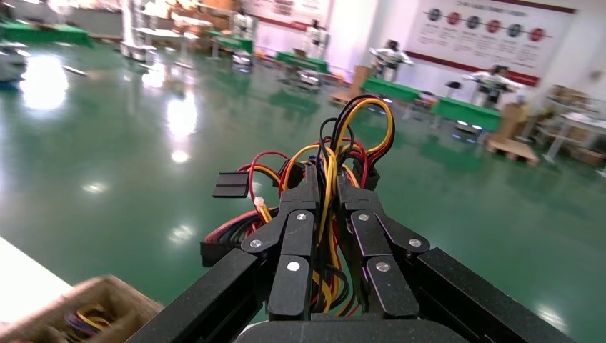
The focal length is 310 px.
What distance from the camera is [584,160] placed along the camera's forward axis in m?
5.423

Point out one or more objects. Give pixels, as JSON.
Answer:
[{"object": "wires", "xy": [358, 135]}]

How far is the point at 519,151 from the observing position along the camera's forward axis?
16.264ft

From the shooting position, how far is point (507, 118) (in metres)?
5.173

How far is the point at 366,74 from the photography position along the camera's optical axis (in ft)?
20.400

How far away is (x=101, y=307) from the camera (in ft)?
1.787

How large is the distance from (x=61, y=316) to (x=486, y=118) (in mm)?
5938

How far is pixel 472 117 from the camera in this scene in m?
5.293

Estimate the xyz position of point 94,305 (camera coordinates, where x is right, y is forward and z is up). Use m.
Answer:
(-0.366, 0.535, -0.227)

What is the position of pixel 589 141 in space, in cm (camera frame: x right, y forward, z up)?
(479.1, 522.3, 56.7)

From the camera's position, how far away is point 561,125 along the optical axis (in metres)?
5.323

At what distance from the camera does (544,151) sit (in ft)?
18.630
